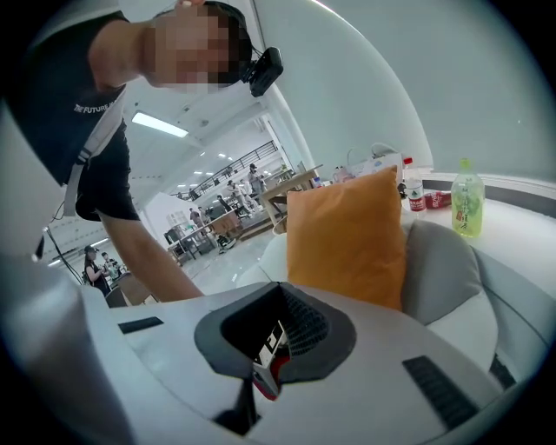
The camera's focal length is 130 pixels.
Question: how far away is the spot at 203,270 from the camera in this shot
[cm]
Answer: 238.9 centimeters

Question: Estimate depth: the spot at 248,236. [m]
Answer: 2.998 meters

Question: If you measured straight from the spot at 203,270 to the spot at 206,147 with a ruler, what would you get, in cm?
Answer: 306.6 centimeters

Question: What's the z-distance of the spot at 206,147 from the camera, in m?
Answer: 3.012 meters

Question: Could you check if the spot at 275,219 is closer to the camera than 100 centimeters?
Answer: no

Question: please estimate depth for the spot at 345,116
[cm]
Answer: 77.6 centimeters

